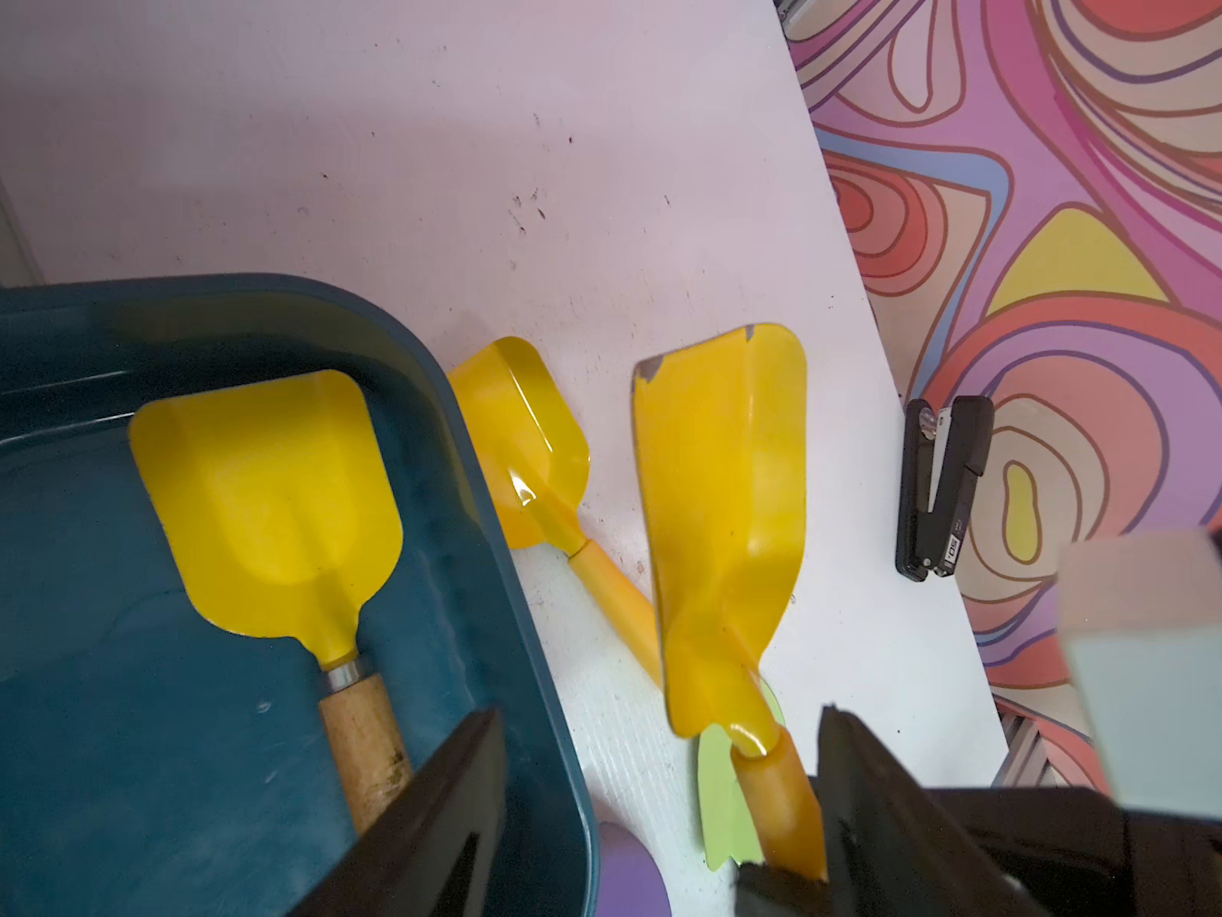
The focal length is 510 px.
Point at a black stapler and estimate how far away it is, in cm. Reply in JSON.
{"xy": [952, 434], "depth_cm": 43.6}
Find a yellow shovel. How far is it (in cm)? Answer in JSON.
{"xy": [260, 463], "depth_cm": 18.0}
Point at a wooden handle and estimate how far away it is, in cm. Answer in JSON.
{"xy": [361, 727], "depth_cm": 18.3}
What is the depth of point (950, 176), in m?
0.448
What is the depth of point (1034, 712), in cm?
52.2
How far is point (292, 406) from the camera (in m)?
0.188
